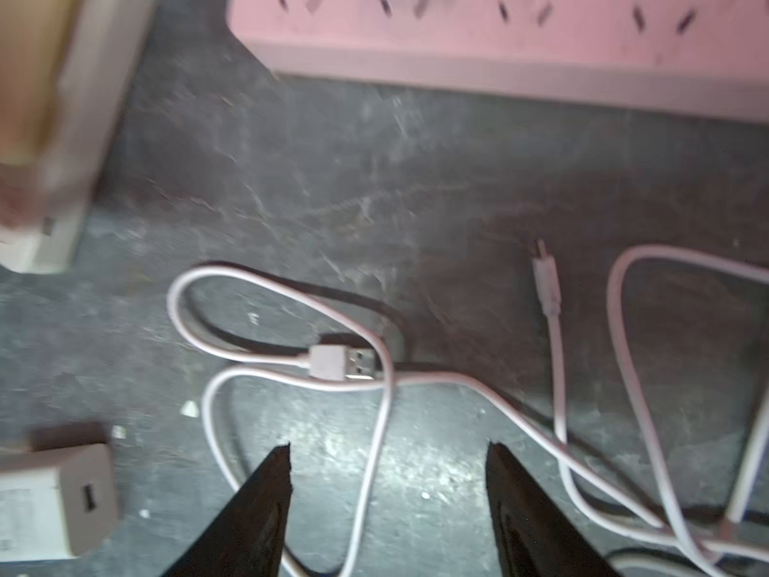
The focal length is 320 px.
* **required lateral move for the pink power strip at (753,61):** right
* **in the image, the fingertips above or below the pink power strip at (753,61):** below
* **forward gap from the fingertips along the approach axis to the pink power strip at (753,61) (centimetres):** 5.5
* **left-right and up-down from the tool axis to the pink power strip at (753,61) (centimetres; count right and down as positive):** [11.2, -10.0]
